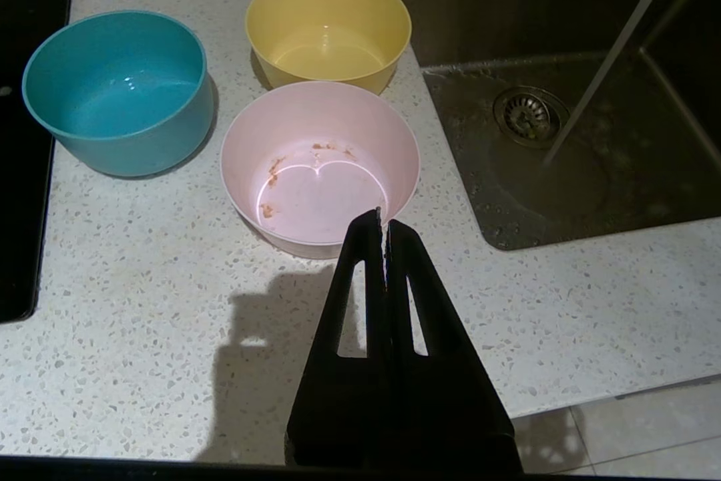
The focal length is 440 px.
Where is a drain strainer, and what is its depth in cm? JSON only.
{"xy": [530, 112], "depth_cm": 65.7}
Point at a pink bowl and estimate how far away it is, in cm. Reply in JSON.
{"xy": [319, 155], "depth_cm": 31.7}
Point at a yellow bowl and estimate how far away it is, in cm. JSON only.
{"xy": [337, 41], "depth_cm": 36.7}
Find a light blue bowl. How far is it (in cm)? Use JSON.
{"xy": [117, 94], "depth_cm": 33.1}
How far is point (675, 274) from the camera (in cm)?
29.7
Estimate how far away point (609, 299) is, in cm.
28.6
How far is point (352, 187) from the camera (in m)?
0.309
